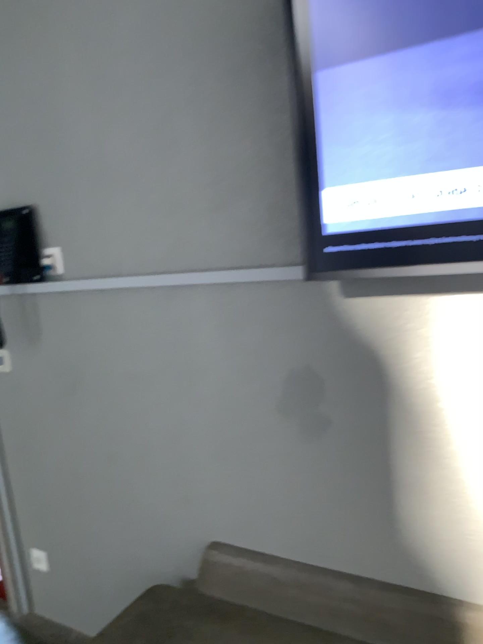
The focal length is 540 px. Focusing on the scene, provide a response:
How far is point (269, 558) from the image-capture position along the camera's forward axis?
1.54 meters

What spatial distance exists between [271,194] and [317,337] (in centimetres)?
37

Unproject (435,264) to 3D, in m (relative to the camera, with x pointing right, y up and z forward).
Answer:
(0.38, 0.11, 1.08)

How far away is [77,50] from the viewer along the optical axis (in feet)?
5.15

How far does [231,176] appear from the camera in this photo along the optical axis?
1393mm

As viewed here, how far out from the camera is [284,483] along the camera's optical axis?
58.5 inches

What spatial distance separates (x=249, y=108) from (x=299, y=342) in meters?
0.59

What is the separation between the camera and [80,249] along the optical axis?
1.72 metres

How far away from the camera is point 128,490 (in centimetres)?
182

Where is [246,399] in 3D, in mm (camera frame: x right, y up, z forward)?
(11, -221, 1499)

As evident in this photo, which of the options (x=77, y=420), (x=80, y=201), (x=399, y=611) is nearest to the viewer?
(x=399, y=611)

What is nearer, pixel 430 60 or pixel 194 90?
pixel 430 60

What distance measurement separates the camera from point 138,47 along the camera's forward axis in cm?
146

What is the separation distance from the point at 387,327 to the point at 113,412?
38.1 inches

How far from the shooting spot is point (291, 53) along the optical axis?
1245 millimetres

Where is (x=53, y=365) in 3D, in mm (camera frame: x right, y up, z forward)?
(-662, -156, 1896)

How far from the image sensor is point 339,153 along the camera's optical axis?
3.80ft

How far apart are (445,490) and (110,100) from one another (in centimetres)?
135

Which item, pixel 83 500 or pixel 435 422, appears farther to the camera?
pixel 83 500

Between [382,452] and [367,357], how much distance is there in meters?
0.24

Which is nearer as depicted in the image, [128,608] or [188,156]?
[188,156]

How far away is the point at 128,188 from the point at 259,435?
797 millimetres

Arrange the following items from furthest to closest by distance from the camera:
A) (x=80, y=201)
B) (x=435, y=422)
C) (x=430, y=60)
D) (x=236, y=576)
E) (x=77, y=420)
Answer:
(x=77, y=420) > (x=80, y=201) > (x=236, y=576) > (x=435, y=422) > (x=430, y=60)
